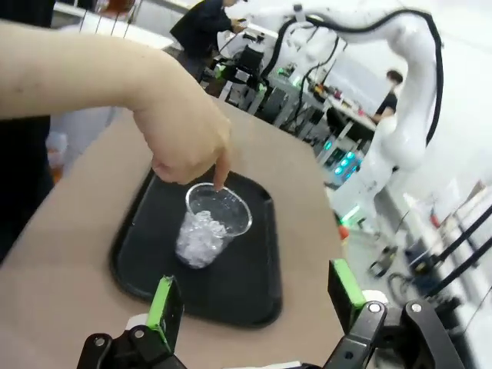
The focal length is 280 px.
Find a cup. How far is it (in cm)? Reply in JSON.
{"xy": [217, 217], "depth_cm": 40.3}
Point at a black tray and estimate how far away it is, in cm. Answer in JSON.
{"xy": [236, 291], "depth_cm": 40.9}
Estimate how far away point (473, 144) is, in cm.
223.7
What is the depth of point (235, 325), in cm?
36.8
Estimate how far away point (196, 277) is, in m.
0.392
